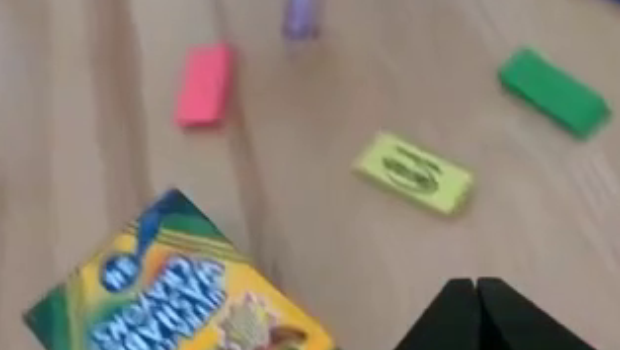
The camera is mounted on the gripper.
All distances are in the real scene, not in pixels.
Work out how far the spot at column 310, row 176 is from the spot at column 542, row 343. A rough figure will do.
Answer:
Best guess: 8in.
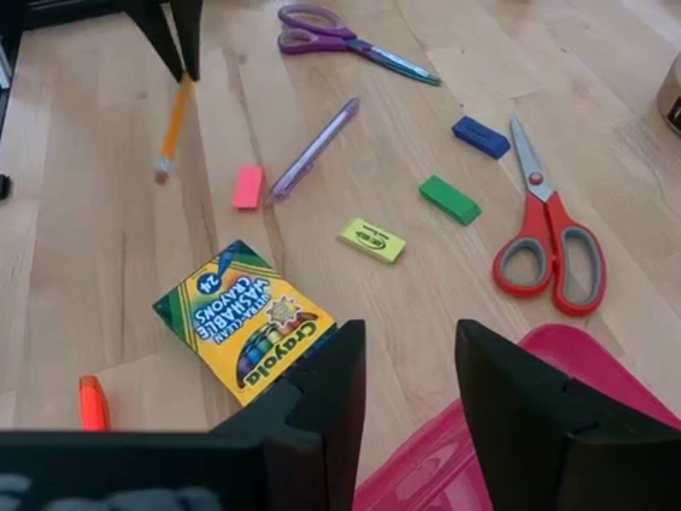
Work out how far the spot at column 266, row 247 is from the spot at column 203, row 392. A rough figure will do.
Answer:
Best guess: 4in.
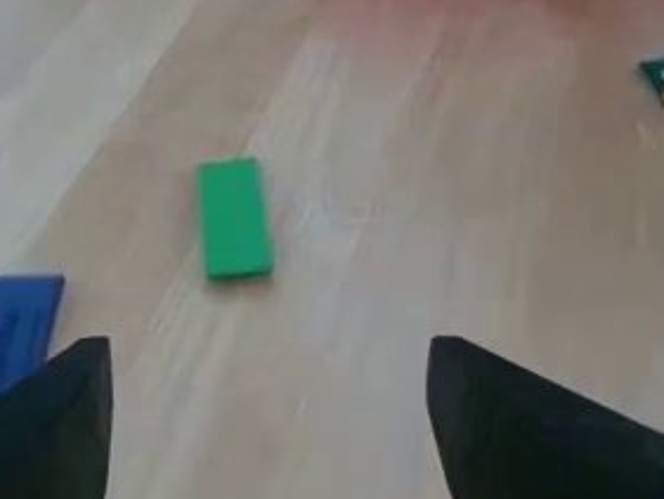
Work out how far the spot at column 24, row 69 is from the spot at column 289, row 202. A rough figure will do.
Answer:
Best guess: 5in.
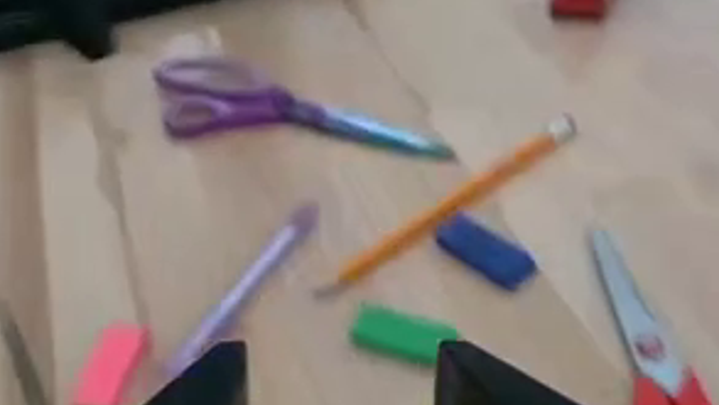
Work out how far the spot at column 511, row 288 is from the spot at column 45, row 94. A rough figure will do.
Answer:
Best guess: 14in.
